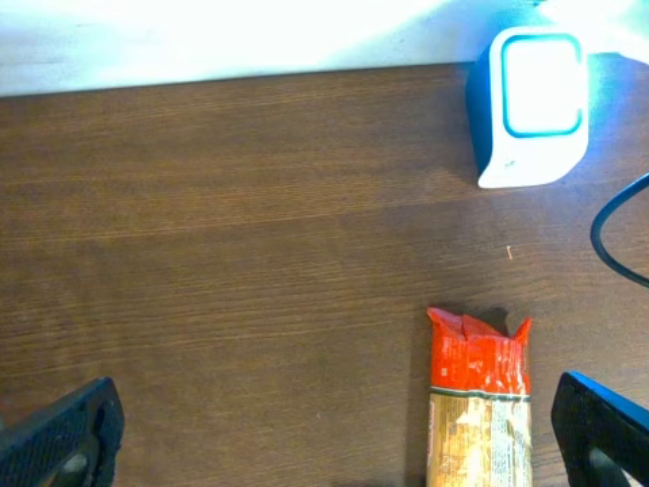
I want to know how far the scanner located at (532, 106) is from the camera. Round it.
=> Somewhere near 15 inches.
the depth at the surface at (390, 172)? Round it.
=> I'd estimate 17 inches.
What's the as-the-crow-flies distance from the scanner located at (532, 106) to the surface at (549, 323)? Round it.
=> Just about 8 inches.
